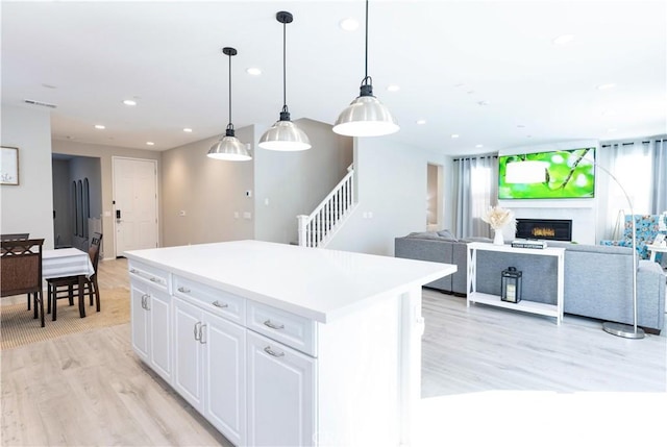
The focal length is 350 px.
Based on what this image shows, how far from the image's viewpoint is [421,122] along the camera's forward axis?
18.8 feet

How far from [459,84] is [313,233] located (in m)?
3.05

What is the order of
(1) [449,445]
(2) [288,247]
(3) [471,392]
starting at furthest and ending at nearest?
1. (2) [288,247]
2. (3) [471,392]
3. (1) [449,445]

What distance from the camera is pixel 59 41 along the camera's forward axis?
9.62ft

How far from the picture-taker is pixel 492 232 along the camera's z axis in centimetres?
912

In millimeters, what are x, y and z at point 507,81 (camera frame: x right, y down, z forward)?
(1963, -1603, 3904)

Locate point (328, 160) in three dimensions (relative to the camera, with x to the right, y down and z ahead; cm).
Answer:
(-10, -134, 741)

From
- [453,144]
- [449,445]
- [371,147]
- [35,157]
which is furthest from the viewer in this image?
[453,144]

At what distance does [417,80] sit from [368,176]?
269 cm

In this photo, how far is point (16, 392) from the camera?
2346mm

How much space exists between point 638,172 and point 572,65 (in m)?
5.25

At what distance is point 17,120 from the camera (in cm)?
480

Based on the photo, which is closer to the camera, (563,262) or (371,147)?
(563,262)

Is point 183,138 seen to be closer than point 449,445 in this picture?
No

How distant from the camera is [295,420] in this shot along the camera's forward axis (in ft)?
4.56

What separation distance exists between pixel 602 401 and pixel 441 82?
3.27m

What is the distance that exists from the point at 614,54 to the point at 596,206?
16.2ft

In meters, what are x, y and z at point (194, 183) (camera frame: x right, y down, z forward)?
(-2.99, -0.85, 7.43)

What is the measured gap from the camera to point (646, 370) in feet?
8.73

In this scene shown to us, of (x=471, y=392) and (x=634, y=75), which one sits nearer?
(x=471, y=392)

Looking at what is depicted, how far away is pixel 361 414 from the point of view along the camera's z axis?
1.54 m

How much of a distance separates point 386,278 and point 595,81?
3892 mm

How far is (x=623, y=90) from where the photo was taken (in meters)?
4.14
